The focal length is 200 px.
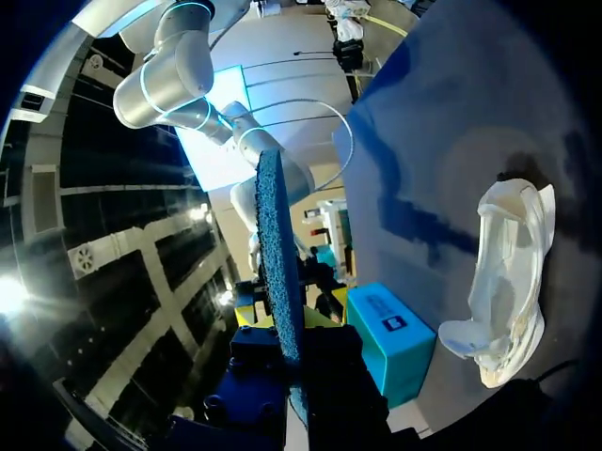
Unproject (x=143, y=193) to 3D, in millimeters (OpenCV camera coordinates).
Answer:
(-3455, -824, 3361)

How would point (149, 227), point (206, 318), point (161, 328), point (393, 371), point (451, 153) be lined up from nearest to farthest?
1. point (451, 153)
2. point (393, 371)
3. point (161, 328)
4. point (149, 227)
5. point (206, 318)

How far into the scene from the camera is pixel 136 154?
3.13 metres

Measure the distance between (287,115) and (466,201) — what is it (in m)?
2.03

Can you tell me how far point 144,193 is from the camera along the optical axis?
11.109 feet

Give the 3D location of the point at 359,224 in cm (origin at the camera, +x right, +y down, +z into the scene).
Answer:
(25.6, -2.6, 81.9)

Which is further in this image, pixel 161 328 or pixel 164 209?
pixel 164 209

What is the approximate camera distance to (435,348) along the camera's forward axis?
13.15 inches

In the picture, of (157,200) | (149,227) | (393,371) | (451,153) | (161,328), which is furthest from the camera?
(157,200)

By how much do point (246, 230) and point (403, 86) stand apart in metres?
2.12

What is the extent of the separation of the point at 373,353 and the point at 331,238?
1.24 meters

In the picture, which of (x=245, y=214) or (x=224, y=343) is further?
(x=224, y=343)

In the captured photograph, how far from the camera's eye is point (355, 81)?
5.756 ft

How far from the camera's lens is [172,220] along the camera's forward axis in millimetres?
4292

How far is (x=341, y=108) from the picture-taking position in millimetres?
1874

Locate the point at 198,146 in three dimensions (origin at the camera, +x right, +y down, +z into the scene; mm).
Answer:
(-825, -692, 1383)

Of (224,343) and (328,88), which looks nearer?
(328,88)

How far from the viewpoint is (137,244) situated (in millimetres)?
3054

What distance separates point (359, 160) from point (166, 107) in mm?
620

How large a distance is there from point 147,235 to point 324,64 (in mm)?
4417

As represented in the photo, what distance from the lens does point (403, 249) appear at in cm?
49.0

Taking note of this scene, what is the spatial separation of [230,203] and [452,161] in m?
2.10

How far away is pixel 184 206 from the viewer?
15.867 ft
